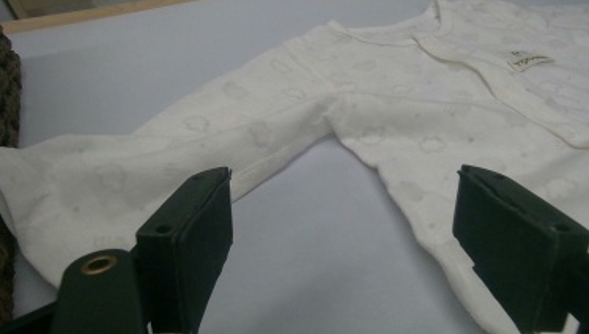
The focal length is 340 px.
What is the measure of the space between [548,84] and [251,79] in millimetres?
215

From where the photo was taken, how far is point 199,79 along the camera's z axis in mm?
248

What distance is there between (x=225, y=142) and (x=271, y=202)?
3.8 cm

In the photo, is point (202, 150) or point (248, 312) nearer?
point (248, 312)

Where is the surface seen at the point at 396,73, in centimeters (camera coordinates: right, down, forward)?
(7.5, -6.9, 24.8)

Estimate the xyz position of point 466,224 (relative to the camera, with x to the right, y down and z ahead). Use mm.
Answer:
(47, 16, 91)

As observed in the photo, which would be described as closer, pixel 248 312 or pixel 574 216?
pixel 248 312

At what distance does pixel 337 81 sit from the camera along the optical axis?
24.2 centimetres

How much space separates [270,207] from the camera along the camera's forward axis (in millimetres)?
165

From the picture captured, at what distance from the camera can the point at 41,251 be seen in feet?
0.49

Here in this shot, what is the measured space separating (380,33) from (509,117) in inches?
5.49

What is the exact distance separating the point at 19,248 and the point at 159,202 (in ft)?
0.19

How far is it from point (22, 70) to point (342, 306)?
28.6 centimetres

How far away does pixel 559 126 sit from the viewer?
201mm

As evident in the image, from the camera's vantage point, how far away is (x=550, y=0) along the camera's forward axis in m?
0.36

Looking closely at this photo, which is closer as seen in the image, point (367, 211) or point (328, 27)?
point (367, 211)

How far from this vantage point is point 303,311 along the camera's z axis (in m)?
0.13

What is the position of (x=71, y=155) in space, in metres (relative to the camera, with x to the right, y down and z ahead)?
(-0.113, -0.006, 0.176)

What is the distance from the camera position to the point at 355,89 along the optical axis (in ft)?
0.77

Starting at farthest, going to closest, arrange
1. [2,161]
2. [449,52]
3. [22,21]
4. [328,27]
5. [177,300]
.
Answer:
[22,21] > [328,27] > [449,52] > [2,161] > [177,300]

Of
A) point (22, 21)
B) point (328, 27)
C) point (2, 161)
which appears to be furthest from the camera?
point (22, 21)

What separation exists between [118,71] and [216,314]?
0.21m

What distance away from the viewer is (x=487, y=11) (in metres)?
0.33
